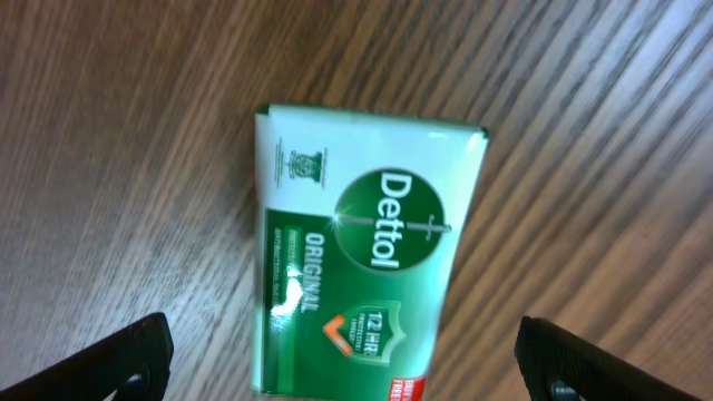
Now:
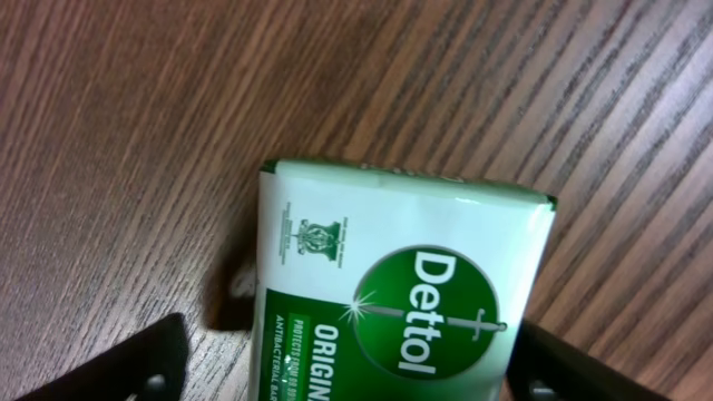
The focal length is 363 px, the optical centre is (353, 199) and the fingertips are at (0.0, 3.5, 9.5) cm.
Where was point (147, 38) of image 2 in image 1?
[143, 0]
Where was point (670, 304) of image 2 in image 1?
[583, 216]
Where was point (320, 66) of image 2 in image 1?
[299, 23]
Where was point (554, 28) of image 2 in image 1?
out of view
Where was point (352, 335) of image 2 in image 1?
[334, 241]
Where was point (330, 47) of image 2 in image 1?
[307, 6]
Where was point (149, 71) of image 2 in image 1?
[147, 30]
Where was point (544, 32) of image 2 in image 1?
out of view
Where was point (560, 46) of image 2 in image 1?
[500, 4]
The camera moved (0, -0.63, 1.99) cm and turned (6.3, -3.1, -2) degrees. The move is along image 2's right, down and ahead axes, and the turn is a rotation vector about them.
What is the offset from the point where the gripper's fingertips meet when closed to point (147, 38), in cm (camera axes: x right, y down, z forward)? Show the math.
Match in image 1: (143, 0)
Lens distortion: small
With the camera's turn undone = (143, 0) rotated by (-6.3, 3.1, 2) degrees = (184, 48)
Shift in x = 184 - 147 = 37 px
Pixels from centre = 184 - 353 = -169 px
Depth = (focal length · move right - pixels from centre · move ahead) / shift = (363 · 0 - (-169) · 1.99) / 37 = (0 - (-336.31)) / 37 = 336.31 / 37 = 9.1 cm
Right of the camera = (x - centre x) · depth / focal length = (147 - 353) · 9.1 / 363 = -5.2 cm
Down from the camera = (y - centre y) · depth / focal length = (38 - 199) · 9.1 / 363 = -4.0 cm
From the fingertips = (right, down, depth) - fingertips = (-5.2, -4.0, 9.1) - (0.0, 3.5, 9.5) = (-5.2, -7.5, -0.4) cm
If I closed now, would that point be between the fingertips? no
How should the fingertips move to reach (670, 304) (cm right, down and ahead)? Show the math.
Match in image 1: (583, 216)
Lens distortion: small
With the camera's turn undone = (583, 216) rotated by (-6.3, 3.1, 2) degrees = (613, 267)
Shift in x = 613 - 670 = -57 px
Pixels from centre = 613 - 353 = 260 px
Depth = (focal length · move right - pixels from centre · move ahead) / shift = (363 · 0 - 260 · 1.99) / (-57) = (0 - 517.4) / (-57) = -517.4 / (-57) = 9.1 cm
Right of the camera = (x - centre x) · depth / focal length = (670 - 353) · 9.1 / 363 = 7.9 cm
Down from the camera = (y - centre y) · depth / focal length = (304 - 199) · 9.1 / 363 = 2.6 cm
From the fingertips = (right, down, depth) - fingertips = (7.9, 2.6, 9.1) - (0.0, 3.5, 9.5) = (7.9, -0.9, -0.4) cm
If I closed now, would that point be between the fingertips? no
